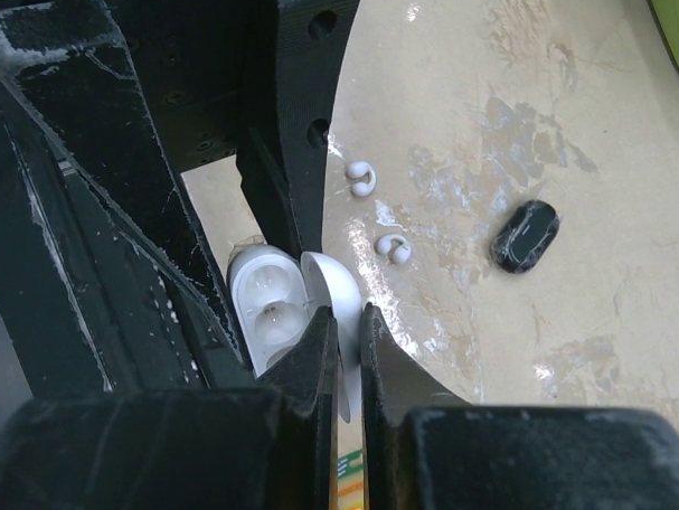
<question>Say how far pixel (653, 9) is from pixel (295, 24). Measure in millimetres. Number only.</question>
<answer>458</answer>
<question>Is pixel (295, 24) less than 40mm away from where the picture was taken?</question>
<answer>nope</answer>
<question>What's the depth to pixel (351, 141)? Measure in millimetres. Number only.</question>
<answer>359</answer>
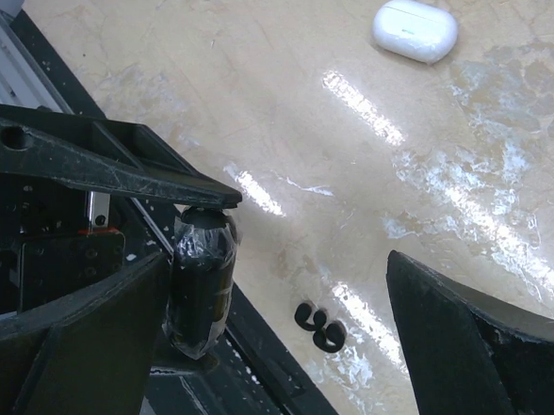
<question>Say how far pixel (68, 19) is from pixel (241, 342). Measure in millimetres. Number only.</question>
<answer>445</answer>
<question>Is pixel (437, 163) less than 500mm away from where the picture was taken?</question>
<answer>yep</answer>
<question>What's the depth to pixel (68, 19)? Measure in millimetres. Number only.</question>
<answer>466</answer>
